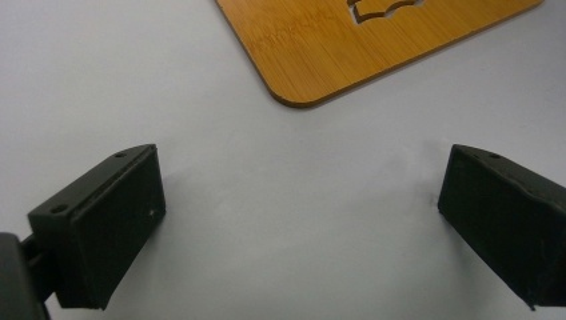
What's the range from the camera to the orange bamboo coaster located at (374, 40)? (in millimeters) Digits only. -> 132
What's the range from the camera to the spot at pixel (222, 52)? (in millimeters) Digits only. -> 133
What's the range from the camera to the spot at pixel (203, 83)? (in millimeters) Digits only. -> 127
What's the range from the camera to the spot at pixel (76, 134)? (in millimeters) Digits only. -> 119
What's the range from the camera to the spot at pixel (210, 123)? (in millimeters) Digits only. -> 121
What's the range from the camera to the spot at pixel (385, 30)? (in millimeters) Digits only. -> 135
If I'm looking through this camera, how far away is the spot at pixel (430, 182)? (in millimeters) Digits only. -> 116
